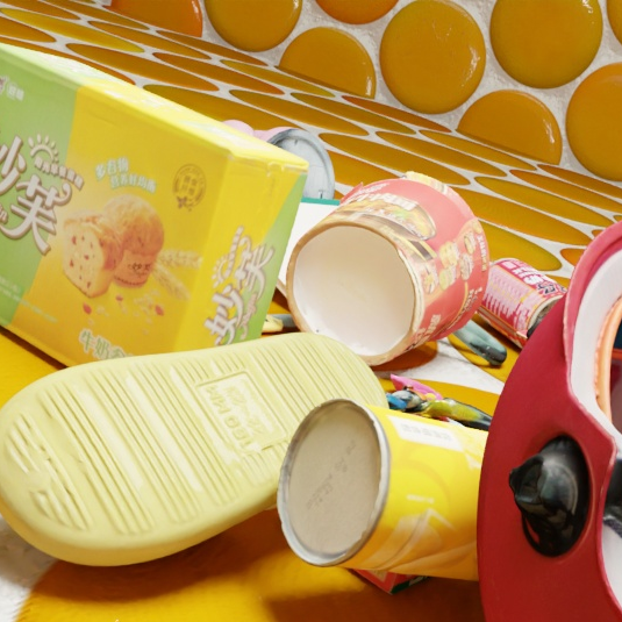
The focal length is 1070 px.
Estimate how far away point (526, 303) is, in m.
0.938
